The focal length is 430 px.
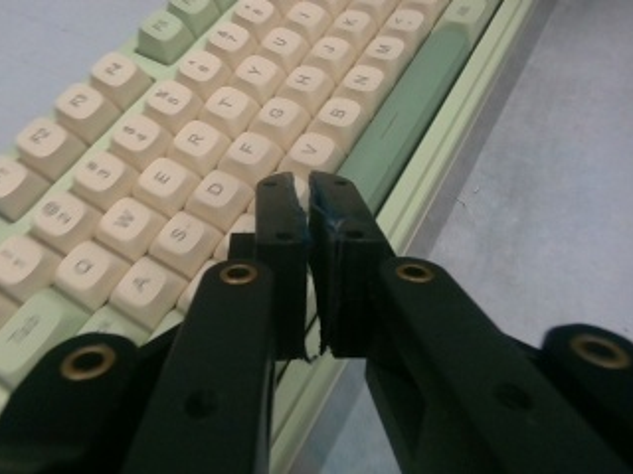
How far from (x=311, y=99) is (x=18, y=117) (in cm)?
15.3

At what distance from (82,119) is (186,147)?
40 mm

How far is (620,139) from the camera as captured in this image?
0.18 m

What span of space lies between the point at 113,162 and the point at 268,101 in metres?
0.06

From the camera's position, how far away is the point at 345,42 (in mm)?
169

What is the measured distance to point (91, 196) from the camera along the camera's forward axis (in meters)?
0.13

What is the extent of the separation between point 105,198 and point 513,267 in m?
0.14

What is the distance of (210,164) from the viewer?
144mm

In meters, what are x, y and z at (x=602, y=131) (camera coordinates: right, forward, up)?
(0.114, 0.181, 0.042)

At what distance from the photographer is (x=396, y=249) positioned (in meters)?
0.14

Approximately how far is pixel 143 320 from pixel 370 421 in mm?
73

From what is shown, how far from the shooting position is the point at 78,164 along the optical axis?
14.3 cm

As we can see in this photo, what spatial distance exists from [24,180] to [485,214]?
16.1 centimetres

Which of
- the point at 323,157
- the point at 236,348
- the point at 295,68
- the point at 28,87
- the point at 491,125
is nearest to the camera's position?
the point at 236,348

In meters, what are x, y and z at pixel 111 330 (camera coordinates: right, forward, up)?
(-0.056, 0.113, -0.026)

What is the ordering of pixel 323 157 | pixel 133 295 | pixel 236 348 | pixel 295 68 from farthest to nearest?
pixel 295 68 > pixel 323 157 > pixel 133 295 > pixel 236 348

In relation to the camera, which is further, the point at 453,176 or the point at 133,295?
the point at 453,176

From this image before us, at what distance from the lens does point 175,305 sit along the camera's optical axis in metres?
0.12

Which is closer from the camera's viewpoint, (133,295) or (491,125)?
(133,295)

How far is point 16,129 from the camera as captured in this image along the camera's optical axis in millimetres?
195

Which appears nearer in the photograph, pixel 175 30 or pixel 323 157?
pixel 323 157

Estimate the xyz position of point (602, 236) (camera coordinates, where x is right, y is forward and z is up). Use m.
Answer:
(0.099, 0.158, 0.000)

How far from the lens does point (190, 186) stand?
139 mm
